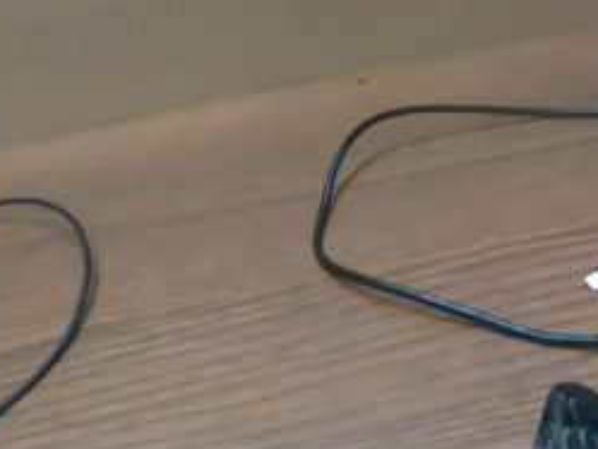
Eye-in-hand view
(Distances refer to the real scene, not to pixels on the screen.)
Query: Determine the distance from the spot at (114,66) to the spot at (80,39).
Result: 3.4 cm
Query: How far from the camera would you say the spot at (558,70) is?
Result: 58.2 cm
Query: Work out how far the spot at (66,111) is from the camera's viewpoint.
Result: 60.9 cm
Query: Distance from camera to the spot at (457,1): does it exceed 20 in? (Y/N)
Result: Y
